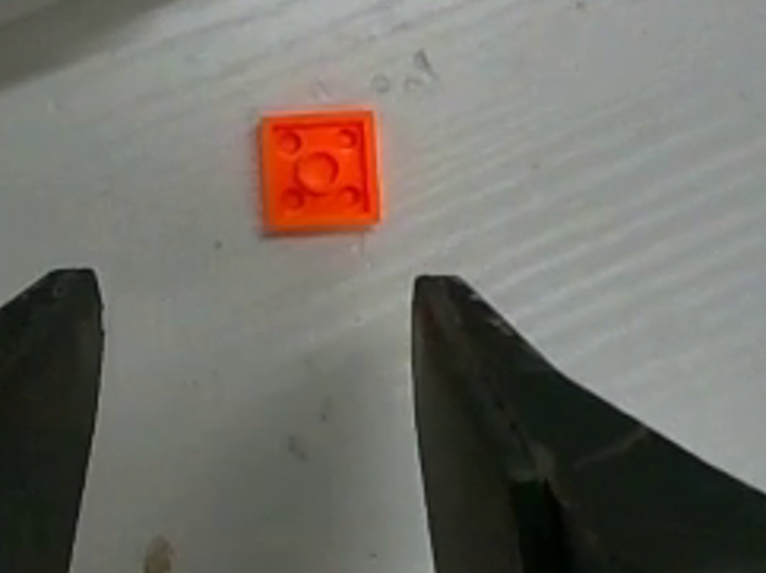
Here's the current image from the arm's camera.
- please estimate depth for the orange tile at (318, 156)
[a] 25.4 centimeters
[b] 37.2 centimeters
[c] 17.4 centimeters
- [c]
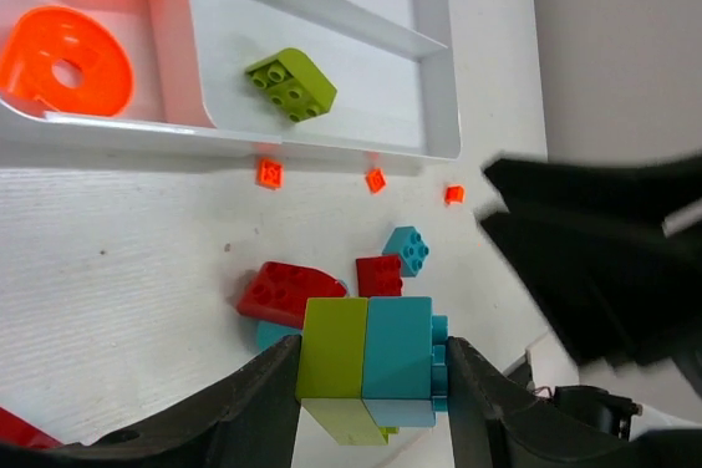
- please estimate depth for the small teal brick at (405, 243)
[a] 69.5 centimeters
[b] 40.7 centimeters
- [b]
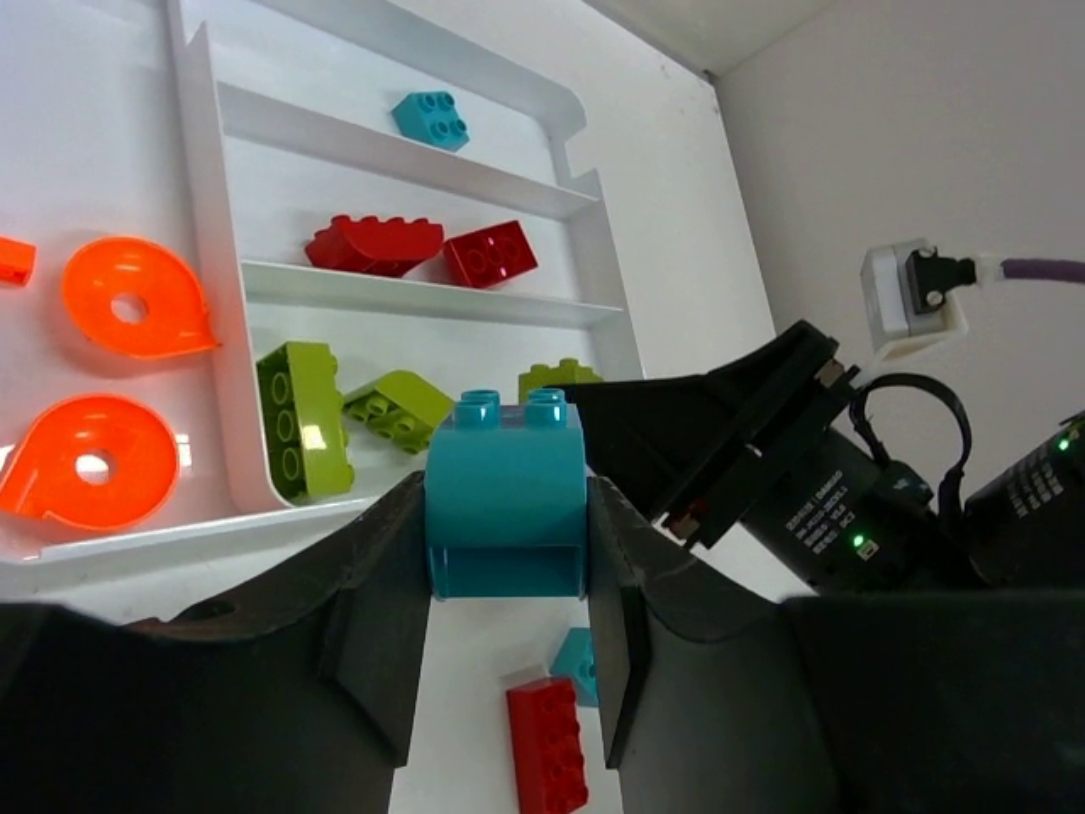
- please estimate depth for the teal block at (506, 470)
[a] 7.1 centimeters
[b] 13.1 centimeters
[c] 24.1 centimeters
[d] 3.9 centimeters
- [b]
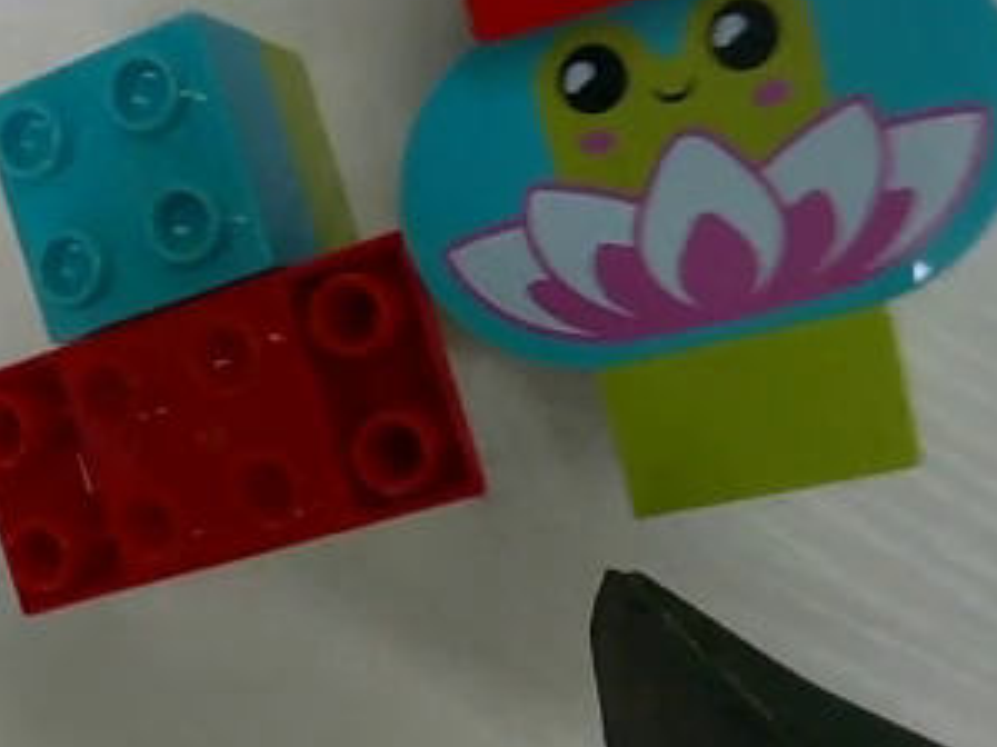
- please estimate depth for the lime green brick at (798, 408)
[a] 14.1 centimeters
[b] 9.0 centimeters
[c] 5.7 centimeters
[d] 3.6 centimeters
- [a]
